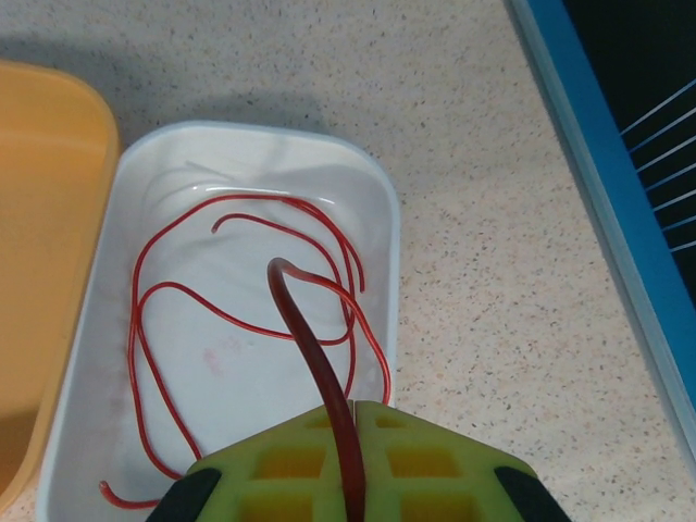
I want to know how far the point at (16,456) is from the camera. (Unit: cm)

24.3

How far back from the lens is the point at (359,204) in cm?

28.7

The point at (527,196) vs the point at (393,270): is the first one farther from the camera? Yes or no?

yes

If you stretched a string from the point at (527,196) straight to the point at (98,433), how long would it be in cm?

33.2

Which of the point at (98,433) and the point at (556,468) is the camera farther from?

point at (556,468)

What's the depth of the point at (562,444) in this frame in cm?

29.1

